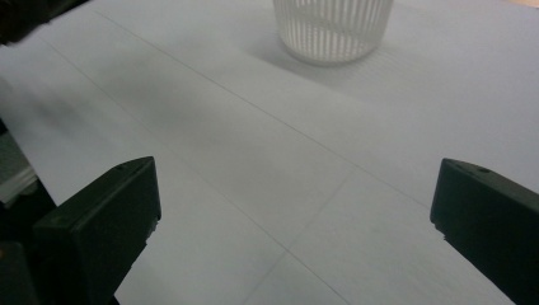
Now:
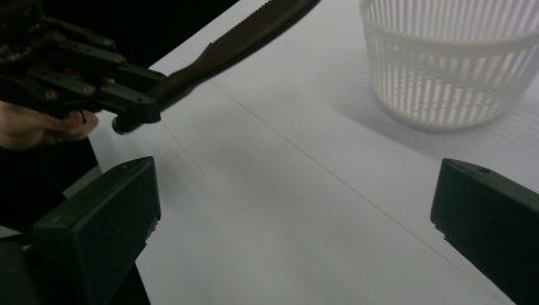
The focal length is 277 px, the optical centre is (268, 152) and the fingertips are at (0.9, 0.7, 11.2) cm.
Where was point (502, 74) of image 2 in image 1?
[366, 22]
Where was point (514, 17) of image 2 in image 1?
out of view
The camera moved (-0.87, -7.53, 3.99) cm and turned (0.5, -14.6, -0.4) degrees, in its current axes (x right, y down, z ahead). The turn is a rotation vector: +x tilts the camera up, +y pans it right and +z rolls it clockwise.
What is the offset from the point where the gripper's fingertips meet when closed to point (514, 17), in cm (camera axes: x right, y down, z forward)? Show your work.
In image 1: out of view, so can't triangulate
Depth ≈ 21.2 cm
Right of the camera = (x − centre x) × depth / focal length = (514 − 268) × 21.2 / 277 = 18.8 cm
Down from the camera = (y − centre y) × depth / focal length = (17 − 152) × 21.2 / 277 = -10.3 cm
From the fingertips = (right, down, depth) − fingertips = (18.8, -10.3, 21.2) − (0.9, 0.7, 11.2) = (17.9, -11.0, 10.0) cm
Between the fingers? no
